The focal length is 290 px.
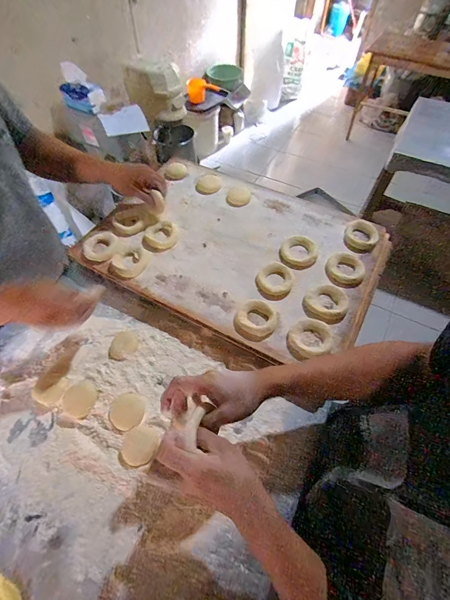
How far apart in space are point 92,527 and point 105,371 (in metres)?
0.234

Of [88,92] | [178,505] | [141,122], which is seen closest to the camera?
[178,505]

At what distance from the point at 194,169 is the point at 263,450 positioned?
2.356 feet

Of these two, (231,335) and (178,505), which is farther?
(231,335)

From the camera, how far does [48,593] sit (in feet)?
1.301

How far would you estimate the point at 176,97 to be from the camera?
1660 mm

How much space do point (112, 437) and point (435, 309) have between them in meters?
0.711

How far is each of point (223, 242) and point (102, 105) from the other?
4.150 feet

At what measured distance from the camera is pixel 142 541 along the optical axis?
0.424 metres

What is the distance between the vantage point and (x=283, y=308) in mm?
569

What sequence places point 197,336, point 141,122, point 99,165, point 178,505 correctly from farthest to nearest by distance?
point 141,122, point 99,165, point 197,336, point 178,505

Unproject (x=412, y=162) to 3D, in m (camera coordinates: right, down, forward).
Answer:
(0.878, -0.642, 1.375)

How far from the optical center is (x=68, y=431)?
0.499 metres

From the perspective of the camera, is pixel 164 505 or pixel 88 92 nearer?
pixel 164 505

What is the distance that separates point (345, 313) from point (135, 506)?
0.479 metres

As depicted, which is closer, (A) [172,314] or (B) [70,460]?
(B) [70,460]

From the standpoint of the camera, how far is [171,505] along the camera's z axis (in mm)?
445

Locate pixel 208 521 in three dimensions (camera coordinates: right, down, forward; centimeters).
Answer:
(-2.4, 32.4, 43.2)

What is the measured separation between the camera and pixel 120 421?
1.624 feet

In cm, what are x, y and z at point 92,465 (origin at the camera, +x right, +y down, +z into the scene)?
(-21.3, 26.4, 47.1)

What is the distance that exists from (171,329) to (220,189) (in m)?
0.405

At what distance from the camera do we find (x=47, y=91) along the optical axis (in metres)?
1.444

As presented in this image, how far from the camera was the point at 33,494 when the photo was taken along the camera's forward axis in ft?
1.493
